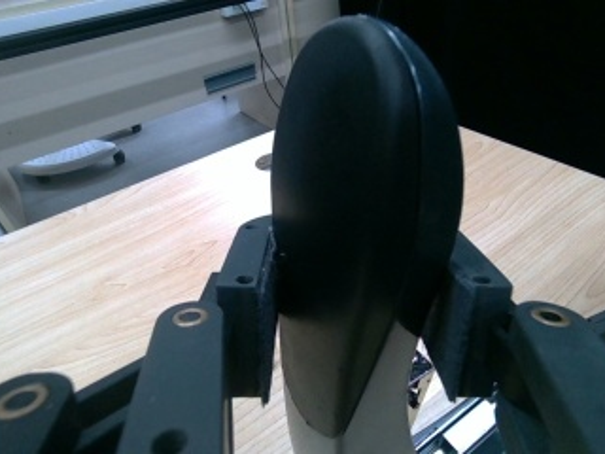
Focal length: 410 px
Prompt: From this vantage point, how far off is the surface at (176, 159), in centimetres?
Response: 186.4 cm

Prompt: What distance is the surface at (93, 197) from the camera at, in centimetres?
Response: 168.6 cm

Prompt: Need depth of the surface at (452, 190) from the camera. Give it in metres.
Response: 0.073 m

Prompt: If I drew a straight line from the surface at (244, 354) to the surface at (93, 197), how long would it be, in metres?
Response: 1.825 m

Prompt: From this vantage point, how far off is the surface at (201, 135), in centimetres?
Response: 204.0 cm

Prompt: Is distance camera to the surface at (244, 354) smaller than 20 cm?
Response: Yep

